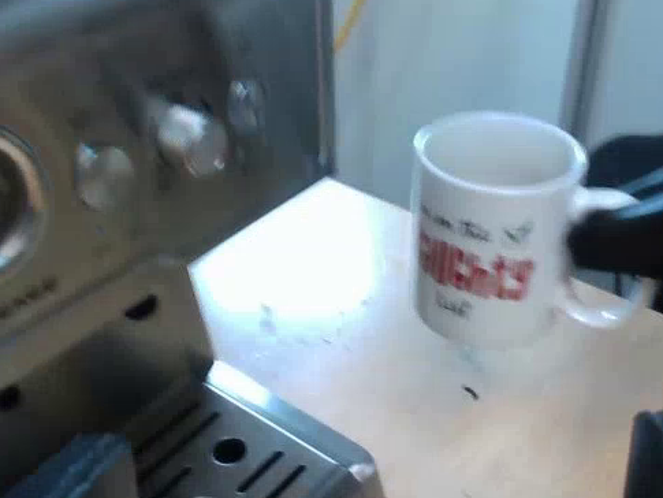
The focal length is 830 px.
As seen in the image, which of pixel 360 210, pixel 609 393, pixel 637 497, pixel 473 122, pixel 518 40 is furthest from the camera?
pixel 518 40

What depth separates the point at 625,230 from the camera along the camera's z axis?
0.371m

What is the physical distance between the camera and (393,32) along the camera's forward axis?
138.1 cm

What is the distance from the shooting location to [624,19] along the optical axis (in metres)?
1.168

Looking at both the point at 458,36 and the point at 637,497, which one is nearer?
the point at 637,497

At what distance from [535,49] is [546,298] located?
3.056 feet

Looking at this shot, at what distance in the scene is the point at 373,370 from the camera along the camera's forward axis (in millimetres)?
577

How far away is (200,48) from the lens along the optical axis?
26.1cm

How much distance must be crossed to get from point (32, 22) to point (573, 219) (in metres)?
0.260

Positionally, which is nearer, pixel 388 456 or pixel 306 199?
pixel 388 456

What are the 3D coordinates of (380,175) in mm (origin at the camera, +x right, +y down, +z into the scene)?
(93, -138, 1575)

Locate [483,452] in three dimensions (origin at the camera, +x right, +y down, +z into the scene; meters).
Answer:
(0.096, 0.128, 0.516)

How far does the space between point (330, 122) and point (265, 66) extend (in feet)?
0.152

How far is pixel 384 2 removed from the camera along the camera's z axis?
53.44 inches

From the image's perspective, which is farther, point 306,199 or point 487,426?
point 306,199

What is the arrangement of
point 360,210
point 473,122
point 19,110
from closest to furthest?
point 19,110, point 473,122, point 360,210

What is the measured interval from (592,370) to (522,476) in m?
0.115

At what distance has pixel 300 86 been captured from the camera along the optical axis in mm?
303

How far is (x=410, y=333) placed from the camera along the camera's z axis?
61.0 centimetres

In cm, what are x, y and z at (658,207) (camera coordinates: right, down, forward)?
(14.1, -1.8, 35.8)

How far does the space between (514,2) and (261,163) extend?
1041 millimetres

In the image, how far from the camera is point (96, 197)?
0.248 meters

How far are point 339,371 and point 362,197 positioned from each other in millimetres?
232
